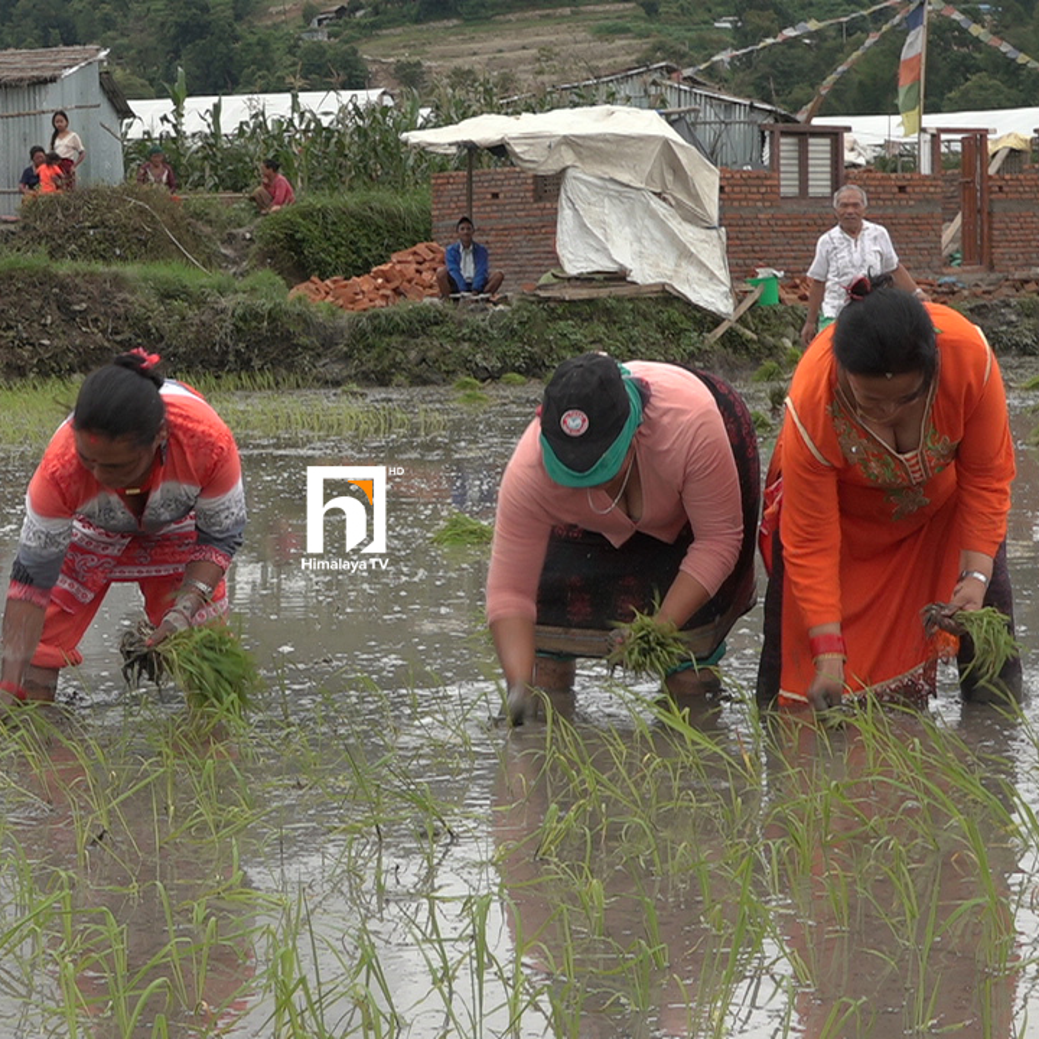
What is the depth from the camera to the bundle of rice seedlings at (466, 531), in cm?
691.0
